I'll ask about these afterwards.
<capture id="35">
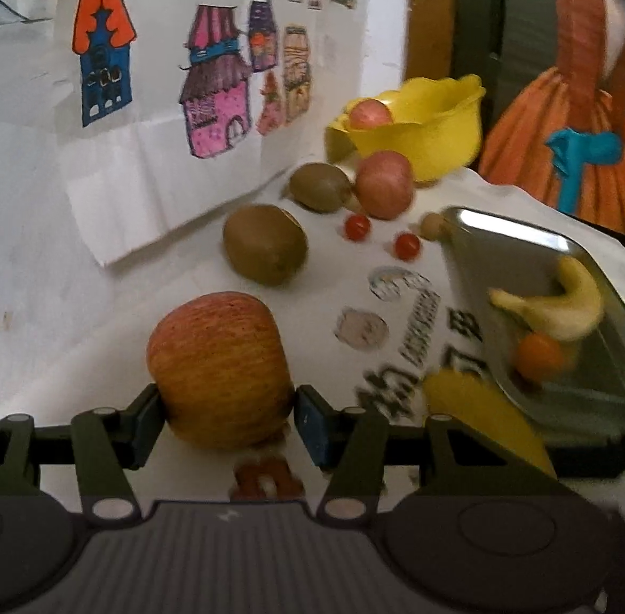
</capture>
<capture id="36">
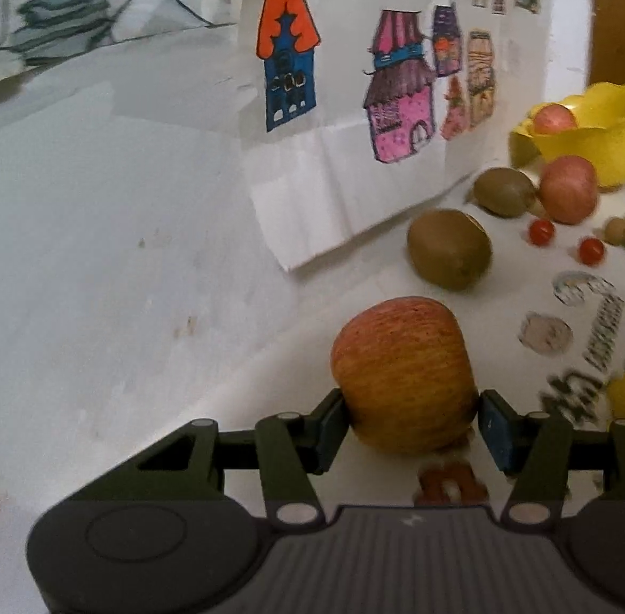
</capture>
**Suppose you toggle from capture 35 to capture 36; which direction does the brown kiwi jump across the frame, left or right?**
Right.

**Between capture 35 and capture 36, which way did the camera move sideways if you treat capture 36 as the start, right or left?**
Right.

